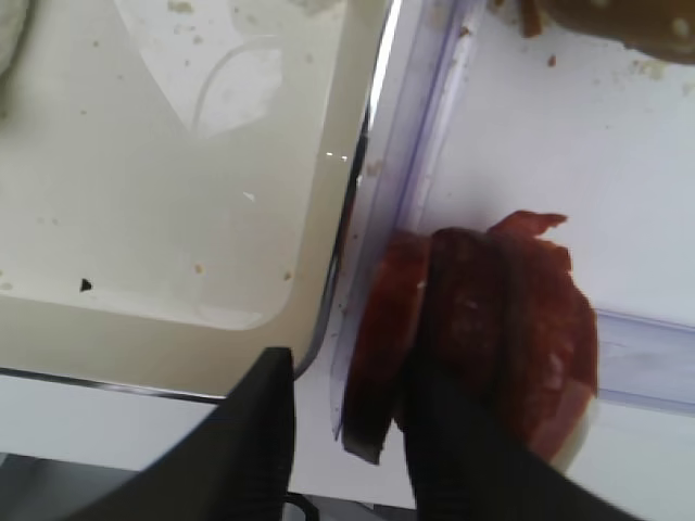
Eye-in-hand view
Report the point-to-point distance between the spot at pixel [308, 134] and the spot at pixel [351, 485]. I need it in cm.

14.1 cm

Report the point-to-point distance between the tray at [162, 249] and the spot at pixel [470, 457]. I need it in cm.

12.1 cm

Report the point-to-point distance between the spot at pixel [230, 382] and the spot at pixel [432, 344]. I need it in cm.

7.2 cm

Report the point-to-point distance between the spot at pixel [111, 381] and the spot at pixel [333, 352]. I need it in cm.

7.1 cm

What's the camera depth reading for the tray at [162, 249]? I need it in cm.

16.6 cm

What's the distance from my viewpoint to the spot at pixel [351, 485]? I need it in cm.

21.1 cm

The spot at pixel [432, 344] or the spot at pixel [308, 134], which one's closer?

the spot at pixel [432, 344]

